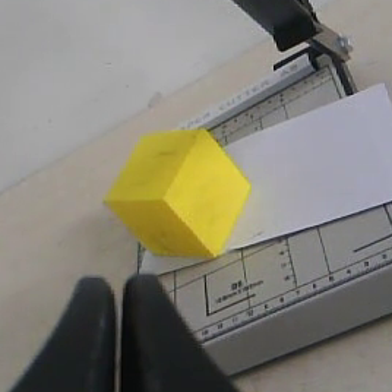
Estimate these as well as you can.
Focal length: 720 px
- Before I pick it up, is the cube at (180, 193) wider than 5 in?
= No.
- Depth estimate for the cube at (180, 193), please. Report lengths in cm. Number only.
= 44.2
